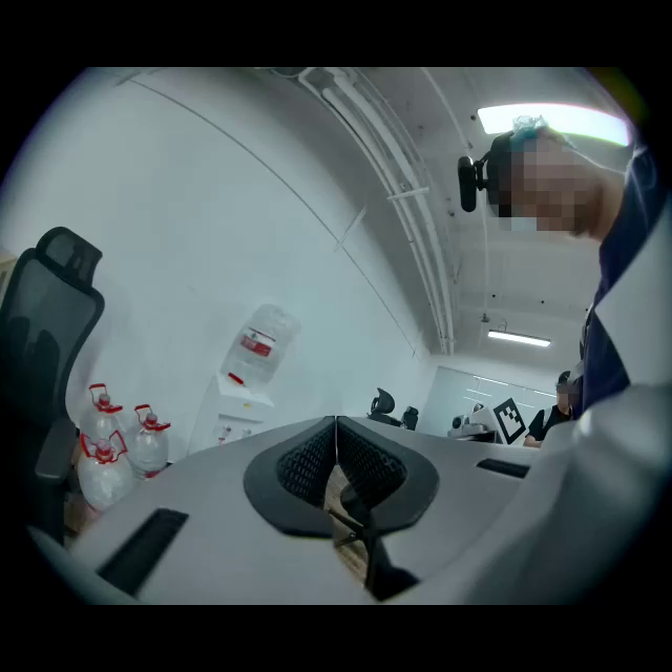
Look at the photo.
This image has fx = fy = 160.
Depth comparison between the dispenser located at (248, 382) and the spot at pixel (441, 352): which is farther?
The spot at pixel (441, 352)
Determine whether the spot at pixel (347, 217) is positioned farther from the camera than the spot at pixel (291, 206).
Yes
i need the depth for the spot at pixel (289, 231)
38.8 in
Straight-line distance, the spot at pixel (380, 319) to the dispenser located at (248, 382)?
62.7 in
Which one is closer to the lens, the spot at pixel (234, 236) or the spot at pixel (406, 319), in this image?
The spot at pixel (234, 236)
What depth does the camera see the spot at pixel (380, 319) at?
74.4 in
